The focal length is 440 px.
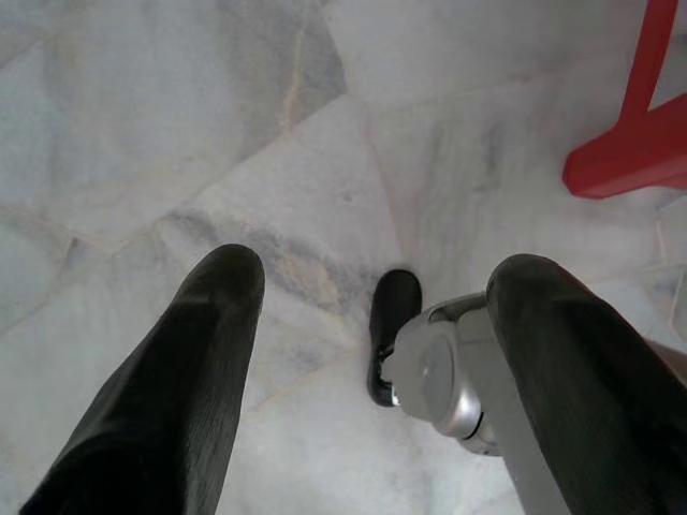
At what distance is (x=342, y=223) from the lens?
65.1cm

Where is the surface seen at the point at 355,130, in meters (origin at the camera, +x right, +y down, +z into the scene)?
(0.015, -0.185, 0.650)

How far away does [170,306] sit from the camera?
74mm

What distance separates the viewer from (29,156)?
0.674 meters

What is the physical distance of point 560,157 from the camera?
641 millimetres

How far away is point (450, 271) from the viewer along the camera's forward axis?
64.5 cm

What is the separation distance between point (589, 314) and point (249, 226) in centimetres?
61.6

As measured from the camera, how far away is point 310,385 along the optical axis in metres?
0.653

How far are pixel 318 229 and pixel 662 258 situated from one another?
0.513 meters

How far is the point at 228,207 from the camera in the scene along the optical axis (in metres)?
0.659

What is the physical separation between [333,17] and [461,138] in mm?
266

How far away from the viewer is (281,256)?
654 mm

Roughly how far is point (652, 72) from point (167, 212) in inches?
26.45

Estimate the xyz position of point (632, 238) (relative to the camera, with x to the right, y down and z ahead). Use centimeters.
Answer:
(42.5, -2.3, 63.8)

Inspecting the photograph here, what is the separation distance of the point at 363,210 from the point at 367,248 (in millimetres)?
56

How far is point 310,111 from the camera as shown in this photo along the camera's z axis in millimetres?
653

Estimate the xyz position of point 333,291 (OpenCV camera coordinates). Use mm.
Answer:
(-18, 55, 652)

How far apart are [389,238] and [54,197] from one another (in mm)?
522
